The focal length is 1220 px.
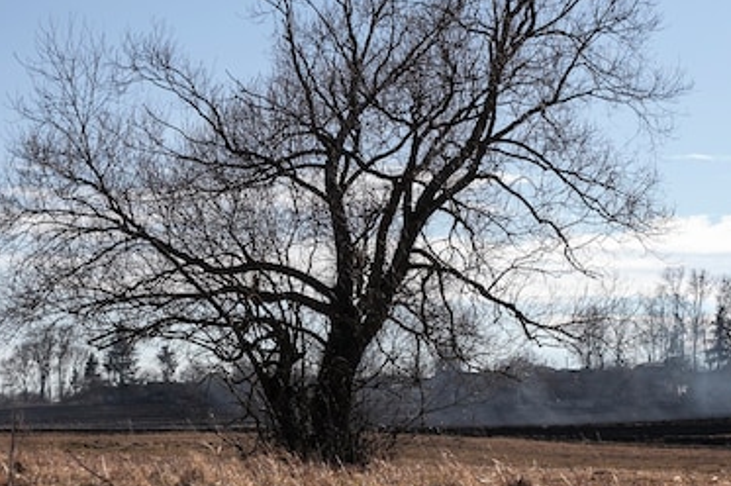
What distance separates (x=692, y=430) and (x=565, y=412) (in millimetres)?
26164

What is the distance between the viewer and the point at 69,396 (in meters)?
80.0

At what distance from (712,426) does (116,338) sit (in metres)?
39.8

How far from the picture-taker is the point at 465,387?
17.6m

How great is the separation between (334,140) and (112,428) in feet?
119

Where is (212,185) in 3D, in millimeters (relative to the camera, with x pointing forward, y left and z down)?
(17310, 2144, -815)

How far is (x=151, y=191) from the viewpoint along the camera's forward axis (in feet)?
57.1

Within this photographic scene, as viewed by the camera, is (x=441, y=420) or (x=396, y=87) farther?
(x=441, y=420)

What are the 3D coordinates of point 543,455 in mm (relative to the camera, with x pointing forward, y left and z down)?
(34851, -5083, 6056)

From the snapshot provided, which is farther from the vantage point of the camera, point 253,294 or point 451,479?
point 253,294

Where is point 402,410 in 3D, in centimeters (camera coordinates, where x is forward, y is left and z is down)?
(1724, -53, 235)

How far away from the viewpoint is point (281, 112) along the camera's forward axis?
17145 millimetres

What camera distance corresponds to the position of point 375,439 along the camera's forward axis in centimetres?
1695

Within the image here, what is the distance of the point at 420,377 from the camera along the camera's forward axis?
1717cm

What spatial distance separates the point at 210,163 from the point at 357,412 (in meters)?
4.02

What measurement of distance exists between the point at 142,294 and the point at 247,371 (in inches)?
71.0

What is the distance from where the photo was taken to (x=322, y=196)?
55.7 ft

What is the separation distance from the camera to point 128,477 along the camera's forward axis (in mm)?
10827

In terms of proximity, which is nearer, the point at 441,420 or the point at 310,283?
the point at 310,283

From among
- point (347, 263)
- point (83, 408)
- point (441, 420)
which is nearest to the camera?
point (347, 263)

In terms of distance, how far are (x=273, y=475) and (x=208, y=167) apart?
8022 mm

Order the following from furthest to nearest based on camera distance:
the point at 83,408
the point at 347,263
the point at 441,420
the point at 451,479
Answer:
the point at 83,408, the point at 441,420, the point at 347,263, the point at 451,479

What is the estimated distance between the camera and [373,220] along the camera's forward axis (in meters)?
16.7
